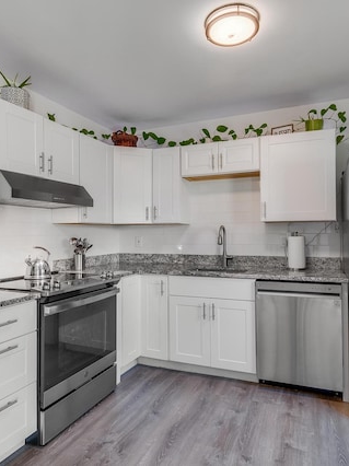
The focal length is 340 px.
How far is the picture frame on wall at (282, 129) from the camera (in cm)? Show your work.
Edge pixels: (270, 132), (294, 127)
Actual span: about 21.9 cm
Span in pixels = sqrt((294 - 270)^2 + (132 - 127)^2) = 25 px
Depth = focal length * actual span / span in pixels = 340 * 21.9 / 25 = 297.8 cm
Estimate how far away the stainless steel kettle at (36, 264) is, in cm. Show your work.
Edge pixels: (38, 246), (38, 279)
Actual span: about 26.4 cm
Span in pixels = 279 - 246 = 33 px
Depth = focal length * actual span / span in pixels = 340 * 26.4 / 33 = 272.0 cm
